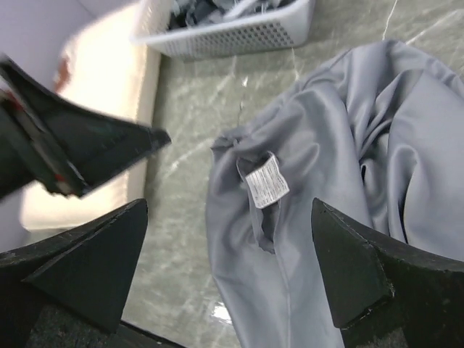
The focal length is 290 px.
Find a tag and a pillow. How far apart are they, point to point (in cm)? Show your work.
Tag: at (268, 185), depth ≈ 36.3 cm
Pillow: at (106, 75), depth ≈ 55.6 cm
Offset in the image plane ≈ 36.1 cm
Depth offset = 55.6 − 36.3 = 19.3 cm
Total distance = √(offset in the image plane² + depth offset²) = √(36.1² + 19.3²) = 40.9 cm
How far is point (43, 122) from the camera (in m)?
0.19
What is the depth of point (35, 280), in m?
0.07
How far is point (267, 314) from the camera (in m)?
0.35
